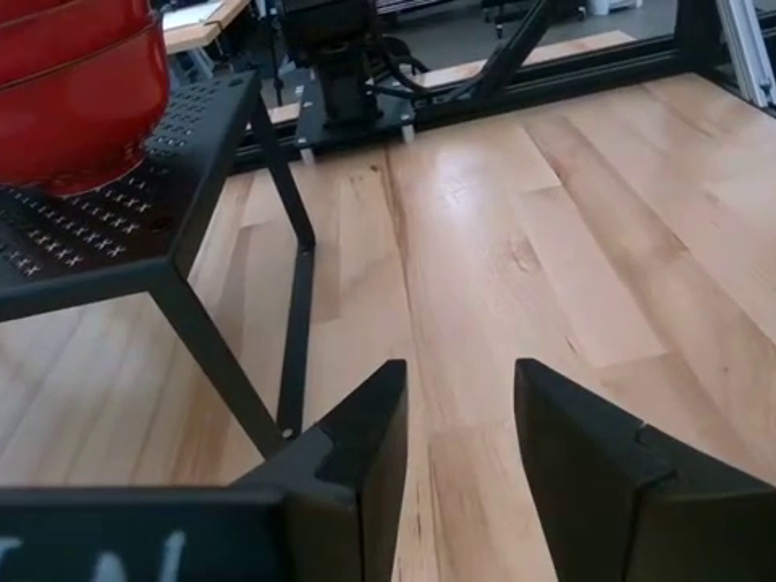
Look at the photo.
Query: How far forward, along the gripper's axis, is the bowl at (x=50, y=131) from the tips of the jaws?
Result: Roughly 112 mm ahead of the tips.
Query: how much do we translate the arm in the plane normal to the approach direction to target the bowl at (x=50, y=131)
Result: Roughly 151 mm to the left and 47 mm up.
